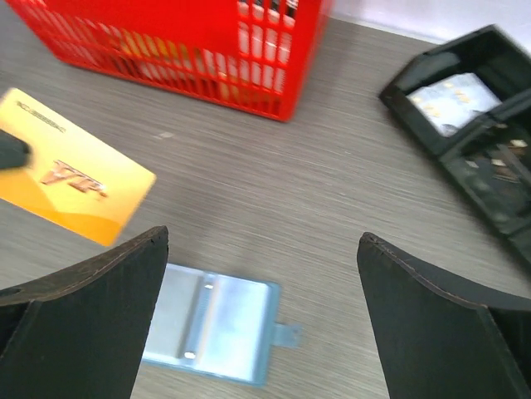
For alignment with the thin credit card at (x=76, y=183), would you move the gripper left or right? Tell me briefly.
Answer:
Left.
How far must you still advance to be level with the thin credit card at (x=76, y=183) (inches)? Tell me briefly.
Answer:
Something like 1.7 inches.
